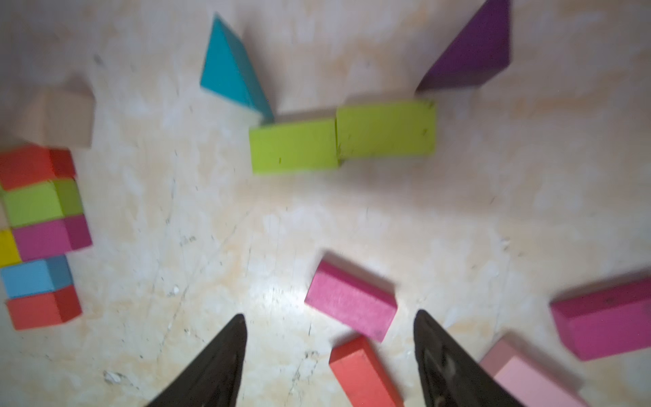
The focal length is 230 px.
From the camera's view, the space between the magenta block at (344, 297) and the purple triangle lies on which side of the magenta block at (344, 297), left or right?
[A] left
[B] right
[B] right
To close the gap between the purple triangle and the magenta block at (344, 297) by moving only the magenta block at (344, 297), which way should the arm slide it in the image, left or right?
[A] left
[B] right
[B] right
